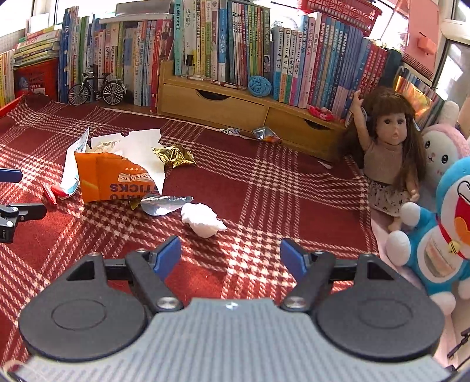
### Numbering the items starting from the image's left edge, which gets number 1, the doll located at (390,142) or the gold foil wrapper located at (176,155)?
The gold foil wrapper.

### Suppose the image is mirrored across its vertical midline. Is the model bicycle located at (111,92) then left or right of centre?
Right.

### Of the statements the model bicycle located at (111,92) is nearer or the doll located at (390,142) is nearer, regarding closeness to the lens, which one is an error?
The model bicycle is nearer.

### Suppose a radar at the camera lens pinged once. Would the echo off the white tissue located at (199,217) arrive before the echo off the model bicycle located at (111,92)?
Yes.

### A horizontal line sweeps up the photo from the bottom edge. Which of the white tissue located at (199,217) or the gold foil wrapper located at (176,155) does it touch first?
The white tissue.

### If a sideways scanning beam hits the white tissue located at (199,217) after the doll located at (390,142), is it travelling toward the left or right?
Left.

